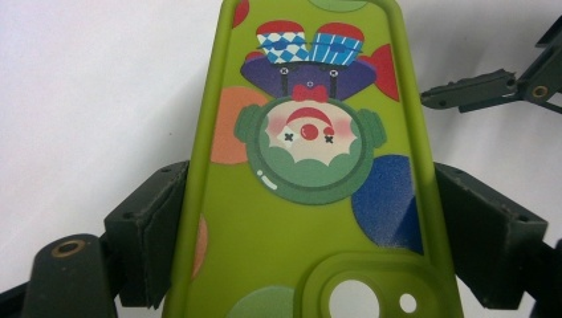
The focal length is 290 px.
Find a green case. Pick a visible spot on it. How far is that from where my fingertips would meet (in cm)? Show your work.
Where the fingertips would meet: pixel (305, 178), depth ~ 11.4 cm
Green case: pixel (313, 215), depth ~ 7.5 cm
Ahead = object depth - fingertip depth = 7.5 - 11.4 = -3.9 cm
Right of the fingertips ~ -0.1 cm
Down from the fingertips ~ 0.7 cm
Total distance = sqrt(ahead**2 + right**2 + down**2) = sqrt((-3.9)**2 + (-0.1)**2 + 0.7**2) = 4.0 cm
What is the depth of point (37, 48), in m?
0.190
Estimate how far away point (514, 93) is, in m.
0.129
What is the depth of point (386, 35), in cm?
10.4
